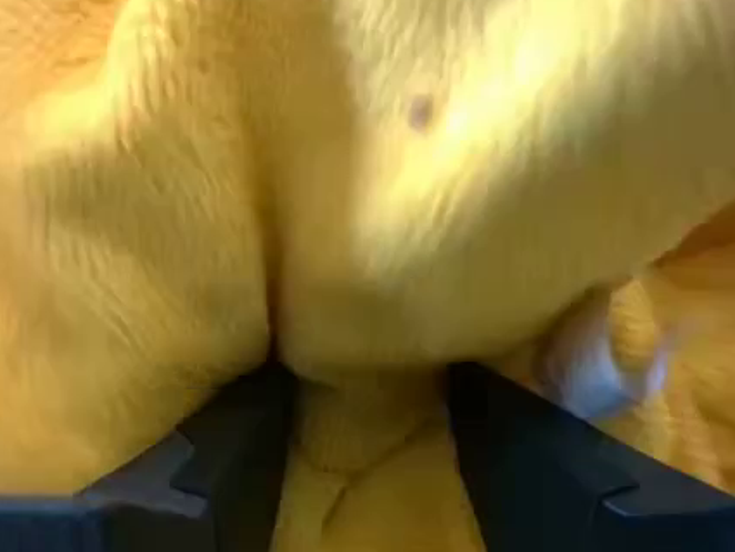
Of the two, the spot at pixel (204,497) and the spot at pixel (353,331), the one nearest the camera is the spot at pixel (204,497).
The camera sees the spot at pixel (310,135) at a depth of 3 inches.
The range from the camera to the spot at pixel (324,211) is 3 inches.
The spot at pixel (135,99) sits 3 inches from the camera.
